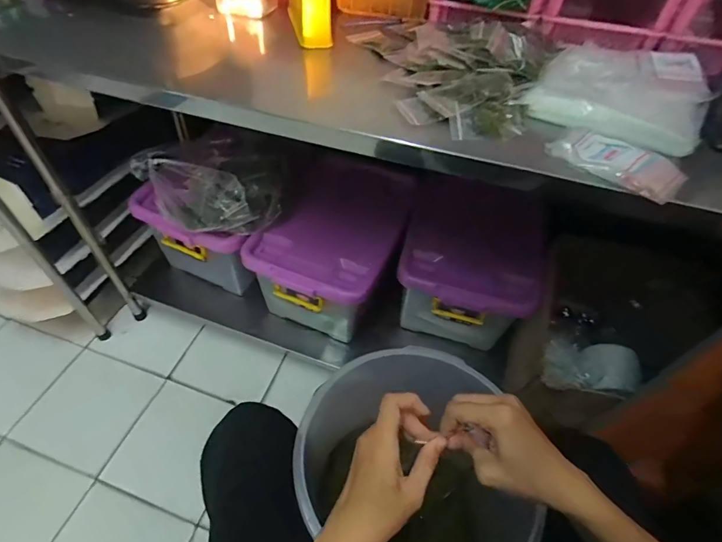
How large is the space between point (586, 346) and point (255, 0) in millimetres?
1034

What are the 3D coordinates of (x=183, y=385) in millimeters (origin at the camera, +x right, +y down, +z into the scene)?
(-537, 349, 1171)

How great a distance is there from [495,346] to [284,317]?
638 mm

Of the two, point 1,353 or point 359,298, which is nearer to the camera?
point 359,298

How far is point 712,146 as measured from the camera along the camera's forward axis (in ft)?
1.937

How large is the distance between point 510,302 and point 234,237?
0.728 m

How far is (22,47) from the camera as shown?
1301 millimetres

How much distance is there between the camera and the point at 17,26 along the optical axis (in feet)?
4.090

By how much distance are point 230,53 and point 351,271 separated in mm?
560

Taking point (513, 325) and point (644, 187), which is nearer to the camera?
point (644, 187)

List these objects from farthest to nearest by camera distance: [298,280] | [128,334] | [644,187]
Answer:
1. [128,334]
2. [298,280]
3. [644,187]

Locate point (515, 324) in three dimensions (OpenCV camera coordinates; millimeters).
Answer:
(390, 140, 1033)

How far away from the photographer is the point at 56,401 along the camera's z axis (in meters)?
1.134

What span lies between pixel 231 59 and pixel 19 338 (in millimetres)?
1135

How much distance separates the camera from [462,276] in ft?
3.306

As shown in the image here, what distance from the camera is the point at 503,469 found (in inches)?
12.92

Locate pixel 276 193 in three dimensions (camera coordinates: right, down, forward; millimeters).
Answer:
(-234, -207, 1092)

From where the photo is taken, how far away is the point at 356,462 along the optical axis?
336 mm

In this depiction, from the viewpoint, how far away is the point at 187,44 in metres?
0.851

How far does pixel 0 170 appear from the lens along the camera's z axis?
101.3 cm

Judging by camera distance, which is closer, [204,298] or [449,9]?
[449,9]

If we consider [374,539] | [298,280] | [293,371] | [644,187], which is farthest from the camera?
[293,371]

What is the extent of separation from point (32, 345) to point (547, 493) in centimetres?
152.5
